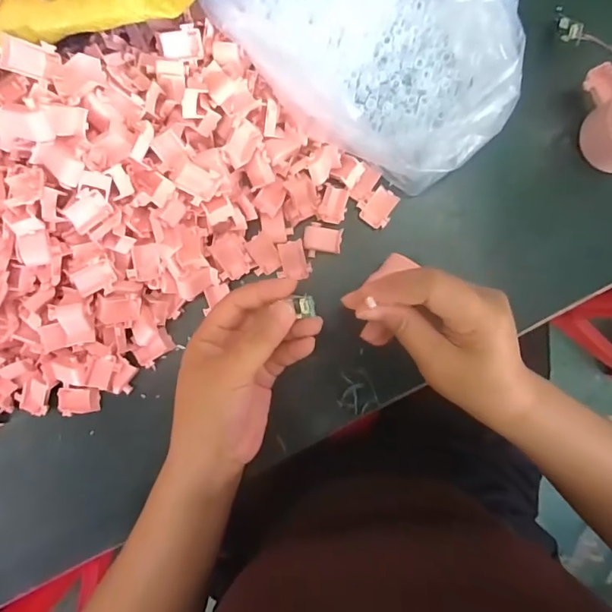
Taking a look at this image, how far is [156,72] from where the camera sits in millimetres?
336

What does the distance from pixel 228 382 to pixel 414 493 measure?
255 mm

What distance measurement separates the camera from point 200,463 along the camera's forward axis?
1.017ft

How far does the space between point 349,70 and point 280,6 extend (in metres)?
0.070

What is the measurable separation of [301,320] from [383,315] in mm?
59

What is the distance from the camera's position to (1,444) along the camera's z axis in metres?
0.612

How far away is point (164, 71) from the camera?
335 millimetres

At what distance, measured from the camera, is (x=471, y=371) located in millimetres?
288

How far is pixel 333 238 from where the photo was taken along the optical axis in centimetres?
39.0

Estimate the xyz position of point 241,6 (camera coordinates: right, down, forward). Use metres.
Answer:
(-0.047, -0.220, 0.343)

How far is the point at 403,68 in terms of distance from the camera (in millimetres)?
383

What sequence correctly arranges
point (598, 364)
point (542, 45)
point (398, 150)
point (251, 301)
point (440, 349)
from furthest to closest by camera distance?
1. point (598, 364)
2. point (542, 45)
3. point (398, 150)
4. point (251, 301)
5. point (440, 349)

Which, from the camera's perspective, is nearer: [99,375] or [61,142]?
[61,142]

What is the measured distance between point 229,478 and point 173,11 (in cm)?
32.0

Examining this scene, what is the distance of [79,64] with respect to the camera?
0.309 metres

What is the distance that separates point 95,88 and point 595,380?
124.7cm

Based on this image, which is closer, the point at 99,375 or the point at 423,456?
the point at 99,375

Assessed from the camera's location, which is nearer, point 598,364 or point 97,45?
point 97,45

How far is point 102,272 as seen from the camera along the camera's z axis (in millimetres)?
356

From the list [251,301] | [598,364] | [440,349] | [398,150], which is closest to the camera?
[440,349]

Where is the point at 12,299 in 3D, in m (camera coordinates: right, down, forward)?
(-0.227, -0.005, 0.362)

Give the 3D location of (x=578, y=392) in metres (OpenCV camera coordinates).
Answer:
(0.689, 0.218, 1.181)

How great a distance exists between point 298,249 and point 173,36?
18.1 centimetres
